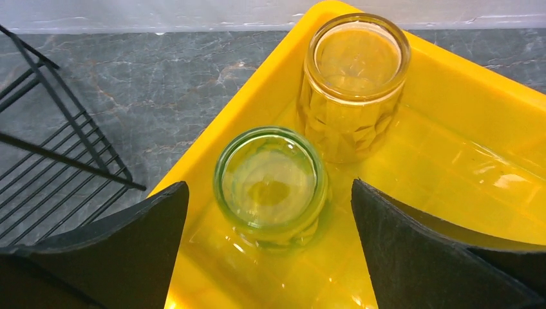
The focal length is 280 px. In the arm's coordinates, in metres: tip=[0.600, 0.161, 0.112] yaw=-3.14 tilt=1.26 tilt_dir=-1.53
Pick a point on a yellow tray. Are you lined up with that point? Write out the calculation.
Yellow tray: pixel (458, 163)
Where the gripper would land if lowered vertically: (269, 187)
Error right in the image ≈ 0.144 m
Error up in the image ≈ 0.036 m
Image right, in the arm's axes = (cos(yaw), sin(yaw)) = (cos(-3.14), sin(-3.14)) = (-1.000, -0.002)
Image up, in the arm's axes = (-sin(yaw), cos(yaw)) = (0.002, -1.000)
Move = error right · image right + error up · image up = 0.144 · (-1.000, -0.002) + 0.036 · (0.002, -1.000) = (-0.144, -0.036) m
Target = tip + move = (0.600, 0.161) + (-0.144, -0.036) = (0.456, 0.125) m
Distance to move = √((-0.144)² + (-0.036)²) = 0.148 m
Lined up (within 0.02 m)? 0.148 ≥ 0.02, so no
